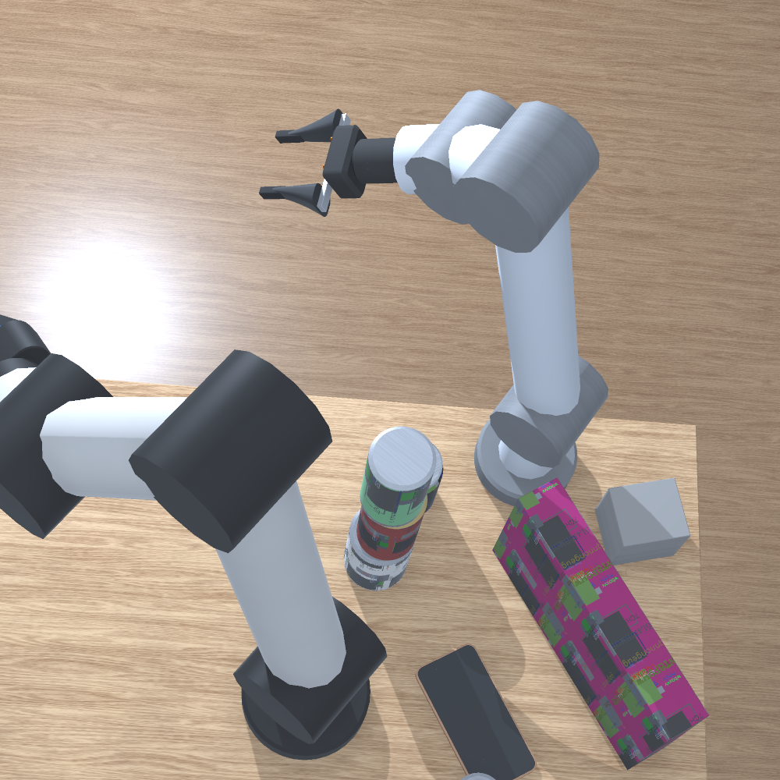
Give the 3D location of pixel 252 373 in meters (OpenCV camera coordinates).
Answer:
(-0.106, -0.013, 1.209)

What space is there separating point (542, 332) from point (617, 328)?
1.201 meters

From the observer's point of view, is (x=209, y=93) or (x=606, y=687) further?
(x=209, y=93)

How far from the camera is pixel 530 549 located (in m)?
1.723

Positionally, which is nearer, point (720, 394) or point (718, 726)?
point (718, 726)

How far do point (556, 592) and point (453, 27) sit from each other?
1.528 metres

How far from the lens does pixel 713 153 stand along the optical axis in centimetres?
288.6

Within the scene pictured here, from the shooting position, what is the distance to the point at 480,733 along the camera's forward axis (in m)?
1.761

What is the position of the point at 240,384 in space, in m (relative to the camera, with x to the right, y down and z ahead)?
(-0.114, -0.004, 1.204)

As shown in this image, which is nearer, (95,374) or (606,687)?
(606,687)

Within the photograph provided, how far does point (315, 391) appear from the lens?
2.634 meters

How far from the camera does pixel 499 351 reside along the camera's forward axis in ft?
8.834

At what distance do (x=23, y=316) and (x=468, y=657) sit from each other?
46.54 inches

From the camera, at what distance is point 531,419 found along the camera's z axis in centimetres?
168.3

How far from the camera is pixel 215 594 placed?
1805 millimetres

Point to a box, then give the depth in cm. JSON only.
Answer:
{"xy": [596, 625], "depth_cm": 163.9}

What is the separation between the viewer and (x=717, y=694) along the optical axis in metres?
2.493

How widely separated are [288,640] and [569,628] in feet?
1.291
